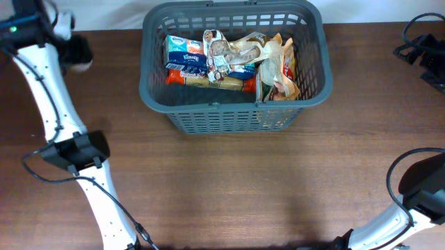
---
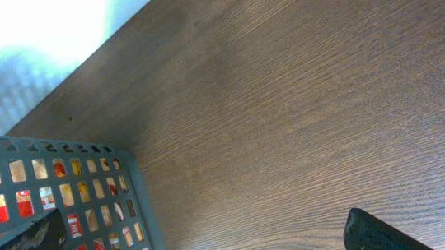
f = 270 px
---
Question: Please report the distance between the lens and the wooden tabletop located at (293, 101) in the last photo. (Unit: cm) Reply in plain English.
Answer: Close to 32.6 centimeters.

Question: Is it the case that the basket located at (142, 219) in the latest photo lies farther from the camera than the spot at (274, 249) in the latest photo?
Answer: Yes.

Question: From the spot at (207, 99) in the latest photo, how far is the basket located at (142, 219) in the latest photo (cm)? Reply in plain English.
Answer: Around 20.5 centimeters, point to point.

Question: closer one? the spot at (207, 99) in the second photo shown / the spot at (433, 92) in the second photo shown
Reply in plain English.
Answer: The spot at (433, 92) in the second photo shown is in front.

